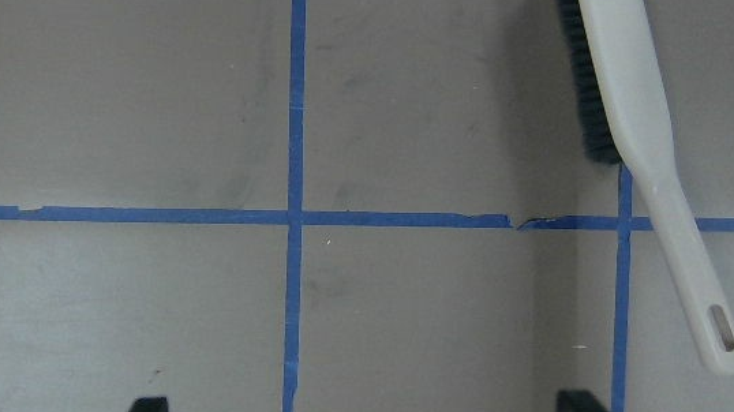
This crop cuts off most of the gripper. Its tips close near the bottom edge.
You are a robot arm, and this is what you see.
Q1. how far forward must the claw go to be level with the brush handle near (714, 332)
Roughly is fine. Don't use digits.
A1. two hundred six millimetres

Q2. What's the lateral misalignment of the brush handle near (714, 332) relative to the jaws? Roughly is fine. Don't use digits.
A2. right by two hundred twenty-one millimetres

